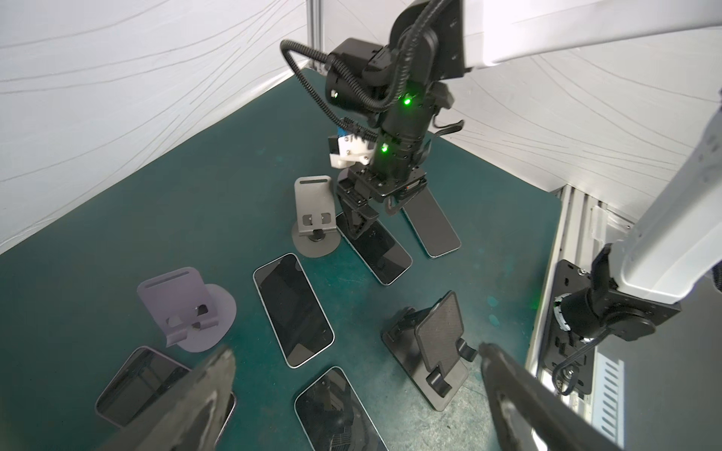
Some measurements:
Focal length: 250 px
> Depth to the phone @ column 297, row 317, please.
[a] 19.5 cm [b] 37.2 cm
b
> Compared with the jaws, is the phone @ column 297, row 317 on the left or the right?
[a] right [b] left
b
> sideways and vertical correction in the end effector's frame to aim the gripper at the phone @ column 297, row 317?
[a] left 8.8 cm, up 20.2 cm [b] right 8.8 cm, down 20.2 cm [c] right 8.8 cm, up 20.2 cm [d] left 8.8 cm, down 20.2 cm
d
